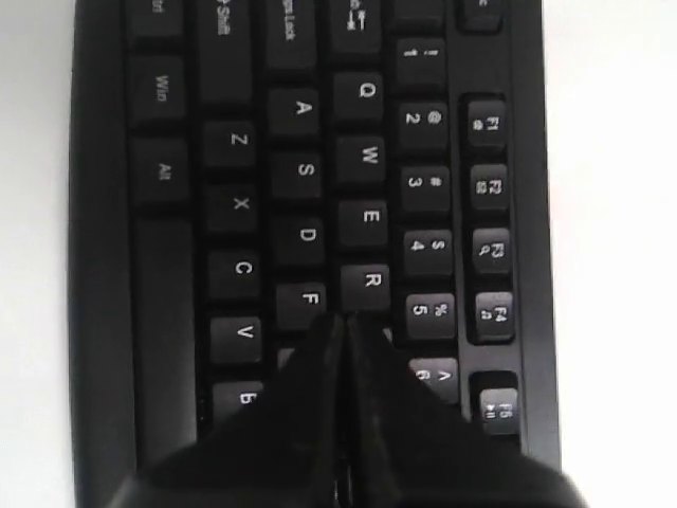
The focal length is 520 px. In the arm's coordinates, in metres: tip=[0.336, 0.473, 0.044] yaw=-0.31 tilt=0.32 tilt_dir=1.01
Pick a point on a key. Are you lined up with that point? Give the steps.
Key: at (224, 25)
Spot straight below the gripper: (333, 344)
Gap right in the picture ≈ -0.033 m
Gap up in the picture ≈ 0.089 m
Picture right, in the arm's axes = (cos(yaw), sin(yaw)) = (cos(-0.31), sin(-0.31)) = (0.952, -0.305)
Picture up, in the arm's axes = (-sin(yaw), cos(yaw)) = (0.305, 0.952)
Move = gap right × picture right + gap up × picture up = -0.033 × (0.952, -0.305) + 0.089 × (0.305, 0.952) = (-0.004, 0.095) m
New position = tip + move = (0.336, 0.473) + (-0.004, 0.095) = (0.332, 0.568) m
Distance to move = √((-0.004)² + 0.095²) = 0.095 m
Lined up (within 0.02 m)? 0.095 ≥ 0.02, so no
